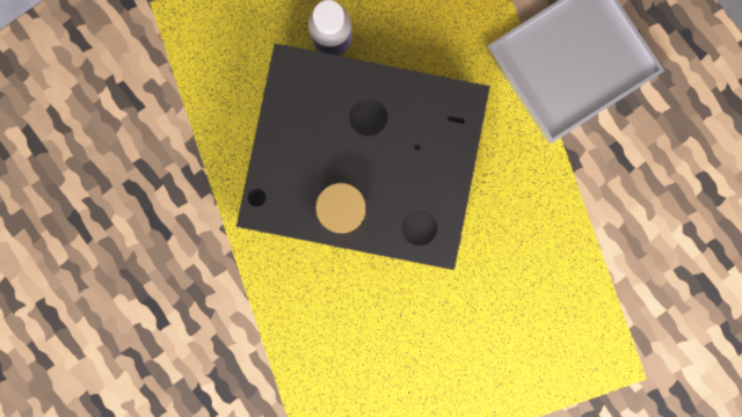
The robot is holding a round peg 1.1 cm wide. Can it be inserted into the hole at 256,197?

yes

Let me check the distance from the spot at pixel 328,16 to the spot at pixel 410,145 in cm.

14.8

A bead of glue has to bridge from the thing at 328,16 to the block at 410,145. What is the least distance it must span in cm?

1.2

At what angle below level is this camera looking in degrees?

87

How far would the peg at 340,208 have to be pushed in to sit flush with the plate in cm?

1.9

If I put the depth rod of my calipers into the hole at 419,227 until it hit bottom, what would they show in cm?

0.9

